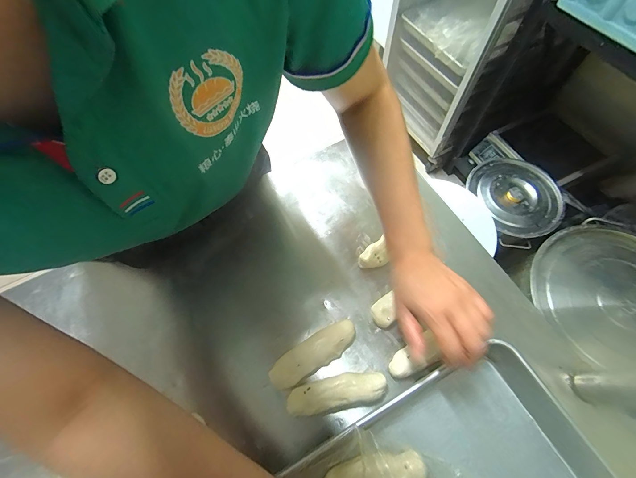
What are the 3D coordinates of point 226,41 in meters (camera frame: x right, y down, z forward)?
(-0.056, -0.121, 0.184)

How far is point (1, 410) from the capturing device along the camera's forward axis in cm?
20.7

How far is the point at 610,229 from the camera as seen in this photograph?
901mm

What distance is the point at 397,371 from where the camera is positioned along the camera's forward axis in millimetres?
386

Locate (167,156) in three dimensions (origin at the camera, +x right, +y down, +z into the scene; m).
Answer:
(-0.103, -0.056, 0.206)

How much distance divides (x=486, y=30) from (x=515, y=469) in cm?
111.1

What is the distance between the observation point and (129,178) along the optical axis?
0.205 m

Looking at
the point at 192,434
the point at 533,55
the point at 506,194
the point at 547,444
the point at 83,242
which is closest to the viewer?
the point at 83,242

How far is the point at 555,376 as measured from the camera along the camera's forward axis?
40.3 centimetres

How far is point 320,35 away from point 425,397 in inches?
16.21

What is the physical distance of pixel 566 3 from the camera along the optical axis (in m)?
0.781

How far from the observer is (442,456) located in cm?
35.9

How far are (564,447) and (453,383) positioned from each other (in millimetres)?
130

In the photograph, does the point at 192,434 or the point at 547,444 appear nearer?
the point at 192,434

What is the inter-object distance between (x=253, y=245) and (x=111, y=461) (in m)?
0.306

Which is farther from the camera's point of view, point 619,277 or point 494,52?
point 494,52

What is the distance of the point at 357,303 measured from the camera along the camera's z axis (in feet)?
1.445

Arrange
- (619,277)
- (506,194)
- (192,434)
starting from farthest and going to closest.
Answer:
(506,194) > (619,277) > (192,434)

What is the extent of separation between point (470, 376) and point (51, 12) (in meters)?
0.494

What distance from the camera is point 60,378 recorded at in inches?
9.21

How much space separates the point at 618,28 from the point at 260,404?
112.2 centimetres

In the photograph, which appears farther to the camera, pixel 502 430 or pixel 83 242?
pixel 502 430

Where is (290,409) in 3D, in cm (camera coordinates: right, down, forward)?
(-3.5, 21.3, 37.6)
